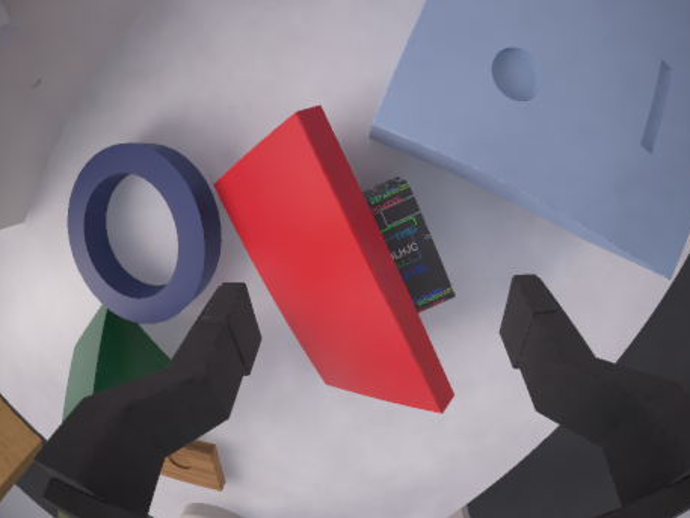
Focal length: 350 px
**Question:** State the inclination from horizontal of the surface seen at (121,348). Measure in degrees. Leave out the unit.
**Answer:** 90

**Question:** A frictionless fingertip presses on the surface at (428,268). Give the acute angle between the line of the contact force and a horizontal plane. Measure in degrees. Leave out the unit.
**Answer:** 90

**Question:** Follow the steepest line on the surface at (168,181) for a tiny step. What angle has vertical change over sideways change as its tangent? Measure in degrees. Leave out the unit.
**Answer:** 0

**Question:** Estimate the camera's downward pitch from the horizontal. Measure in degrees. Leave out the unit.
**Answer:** 73

